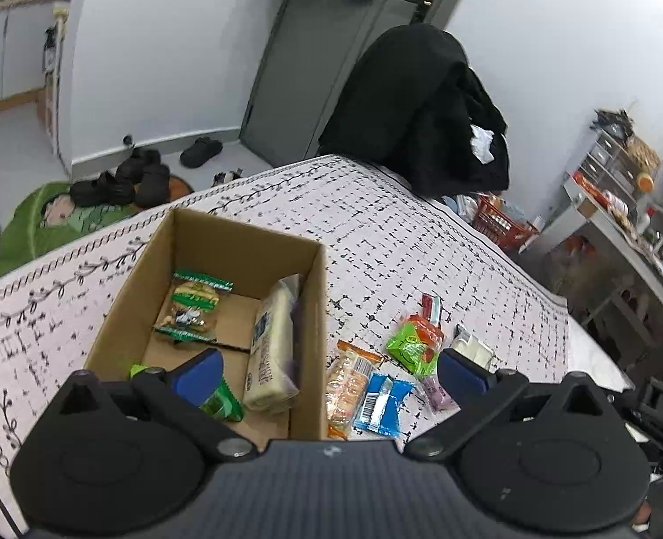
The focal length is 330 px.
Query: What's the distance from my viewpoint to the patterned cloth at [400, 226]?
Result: 54.2 cm
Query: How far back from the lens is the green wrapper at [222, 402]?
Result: 21.9 cm
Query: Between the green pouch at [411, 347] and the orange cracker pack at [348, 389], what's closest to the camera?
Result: The orange cracker pack
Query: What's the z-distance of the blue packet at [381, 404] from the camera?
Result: 28.0 cm
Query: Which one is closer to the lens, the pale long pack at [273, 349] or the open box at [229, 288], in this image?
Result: The pale long pack
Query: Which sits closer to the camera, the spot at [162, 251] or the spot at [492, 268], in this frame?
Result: The spot at [162, 251]
